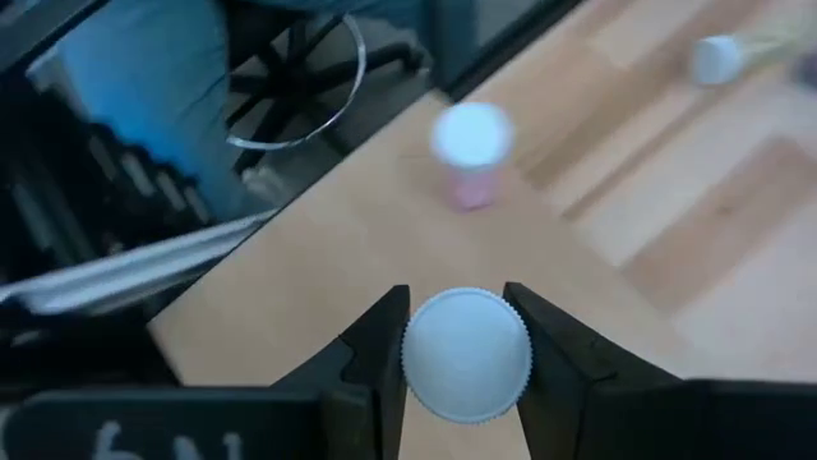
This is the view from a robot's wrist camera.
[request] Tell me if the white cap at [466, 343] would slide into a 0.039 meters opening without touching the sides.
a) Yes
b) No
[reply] a) Yes
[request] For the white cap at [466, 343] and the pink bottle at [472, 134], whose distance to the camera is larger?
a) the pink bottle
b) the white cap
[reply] a) the pink bottle
